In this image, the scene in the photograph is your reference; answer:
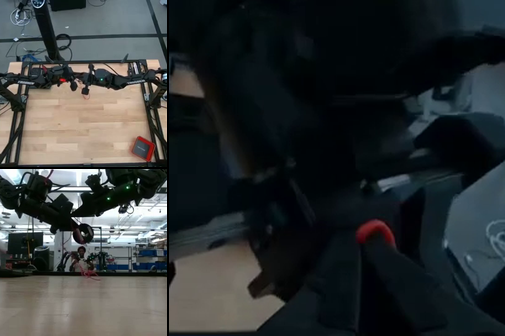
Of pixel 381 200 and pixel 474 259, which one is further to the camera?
pixel 474 259

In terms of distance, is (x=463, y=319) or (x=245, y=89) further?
(x=245, y=89)

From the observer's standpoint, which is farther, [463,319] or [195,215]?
[195,215]

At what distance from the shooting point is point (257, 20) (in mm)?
139

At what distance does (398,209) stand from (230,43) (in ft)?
0.269

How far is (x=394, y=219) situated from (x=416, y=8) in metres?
0.060

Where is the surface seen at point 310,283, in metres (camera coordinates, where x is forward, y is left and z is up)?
(0.073, 0.005, -0.021)

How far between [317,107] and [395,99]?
2.8cm

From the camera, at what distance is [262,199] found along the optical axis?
0.388 ft

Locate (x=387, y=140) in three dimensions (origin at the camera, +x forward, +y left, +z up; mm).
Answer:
(139, -17, 9)

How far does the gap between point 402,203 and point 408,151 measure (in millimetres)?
23

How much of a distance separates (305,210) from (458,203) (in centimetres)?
222.8

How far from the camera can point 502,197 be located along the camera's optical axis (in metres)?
2.461

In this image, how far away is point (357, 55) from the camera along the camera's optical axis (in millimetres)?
115

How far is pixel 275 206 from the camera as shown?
11.7 centimetres

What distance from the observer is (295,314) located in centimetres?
6.2

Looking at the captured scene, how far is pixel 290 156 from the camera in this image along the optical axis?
0.390 ft

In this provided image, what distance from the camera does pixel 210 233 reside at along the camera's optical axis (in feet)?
0.346

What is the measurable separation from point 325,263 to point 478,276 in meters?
1.827

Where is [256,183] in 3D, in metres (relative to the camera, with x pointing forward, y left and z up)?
(0.119, 0.024, -0.005)

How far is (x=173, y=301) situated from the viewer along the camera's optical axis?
30.0 centimetres

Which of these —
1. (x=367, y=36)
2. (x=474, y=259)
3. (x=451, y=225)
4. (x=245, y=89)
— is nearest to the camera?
(x=367, y=36)

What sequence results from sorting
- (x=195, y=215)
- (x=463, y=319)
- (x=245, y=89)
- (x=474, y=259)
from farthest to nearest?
(x=474, y=259) → (x=245, y=89) → (x=195, y=215) → (x=463, y=319)
